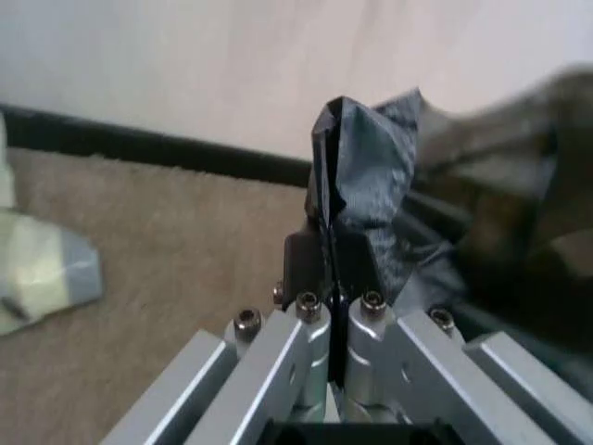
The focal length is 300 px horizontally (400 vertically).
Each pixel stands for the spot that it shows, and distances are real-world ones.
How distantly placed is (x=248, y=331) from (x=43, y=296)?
14.06 inches

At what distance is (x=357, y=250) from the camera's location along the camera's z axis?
0.117 m

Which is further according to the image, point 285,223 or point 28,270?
point 285,223

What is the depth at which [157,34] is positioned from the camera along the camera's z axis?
0.407 meters

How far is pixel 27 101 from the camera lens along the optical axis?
1.362 feet

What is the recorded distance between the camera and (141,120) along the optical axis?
18.69 inches

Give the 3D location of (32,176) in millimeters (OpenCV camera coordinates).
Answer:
(-375, -53, 425)

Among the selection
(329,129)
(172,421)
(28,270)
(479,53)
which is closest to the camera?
(172,421)

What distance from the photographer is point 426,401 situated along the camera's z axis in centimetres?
7.2

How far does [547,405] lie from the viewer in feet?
0.211

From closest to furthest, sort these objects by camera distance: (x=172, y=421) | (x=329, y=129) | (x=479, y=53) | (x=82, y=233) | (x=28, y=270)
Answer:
1. (x=172, y=421)
2. (x=329, y=129)
3. (x=28, y=270)
4. (x=82, y=233)
5. (x=479, y=53)

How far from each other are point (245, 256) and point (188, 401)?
44.0 centimetres

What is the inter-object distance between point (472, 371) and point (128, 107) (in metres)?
0.513

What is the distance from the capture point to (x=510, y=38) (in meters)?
0.552

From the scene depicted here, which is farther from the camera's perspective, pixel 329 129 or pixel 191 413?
pixel 329 129

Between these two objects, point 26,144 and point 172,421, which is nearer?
point 172,421

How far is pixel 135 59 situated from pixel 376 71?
15.11 inches

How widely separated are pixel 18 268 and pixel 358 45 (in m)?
0.503

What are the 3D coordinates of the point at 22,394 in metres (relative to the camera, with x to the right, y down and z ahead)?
(-0.282, 0.131, 0.309)

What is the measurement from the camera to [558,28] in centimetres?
56.3

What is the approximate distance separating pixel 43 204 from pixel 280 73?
371 mm

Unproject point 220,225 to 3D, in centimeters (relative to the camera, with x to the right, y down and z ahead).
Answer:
(-12.7, 0.0, 51.1)

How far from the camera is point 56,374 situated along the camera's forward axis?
32.7cm
